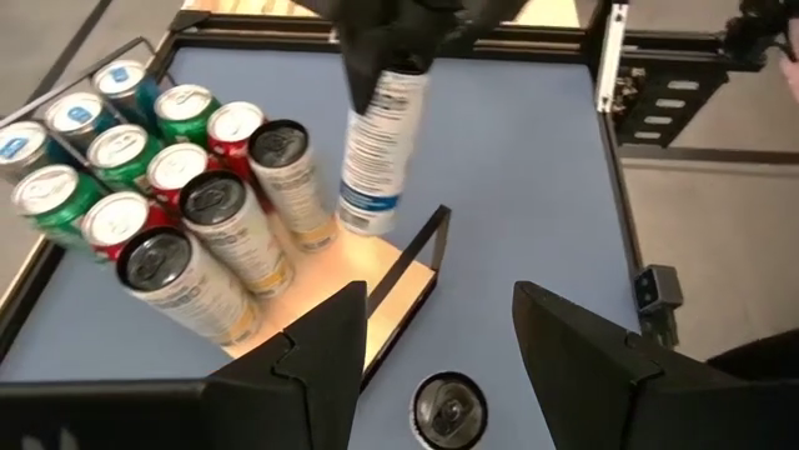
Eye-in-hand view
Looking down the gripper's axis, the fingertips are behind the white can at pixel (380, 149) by nine inches.
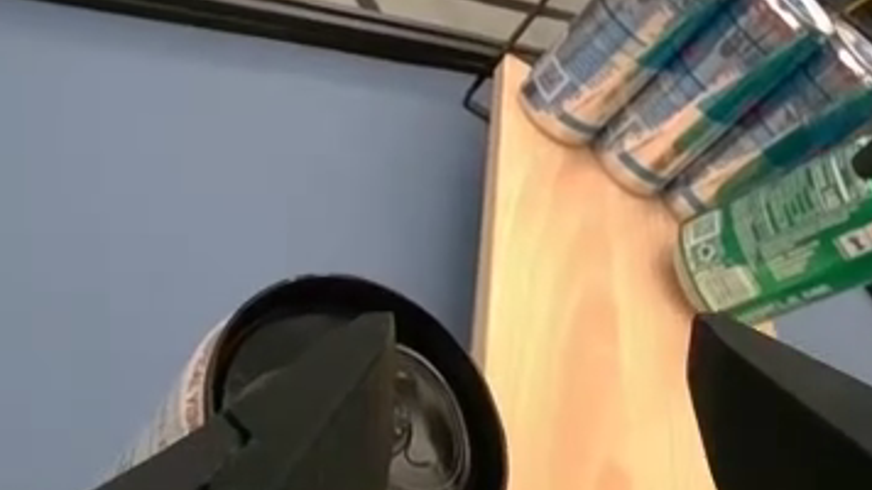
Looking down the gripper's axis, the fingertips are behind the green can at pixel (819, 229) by ten inches.
